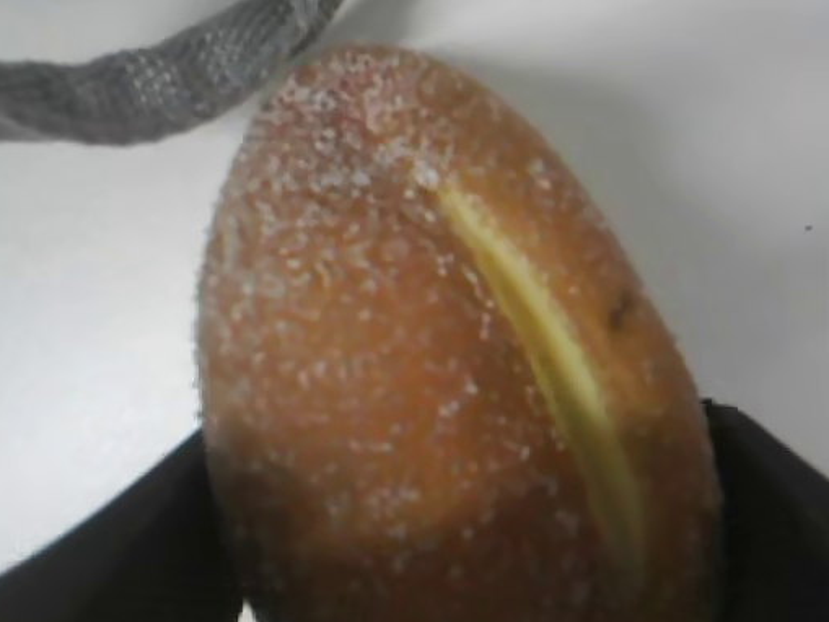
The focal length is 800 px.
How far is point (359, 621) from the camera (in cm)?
9.1
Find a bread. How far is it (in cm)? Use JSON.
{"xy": [445, 391], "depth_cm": 8.5}
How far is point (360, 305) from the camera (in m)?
0.088
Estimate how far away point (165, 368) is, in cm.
15.6
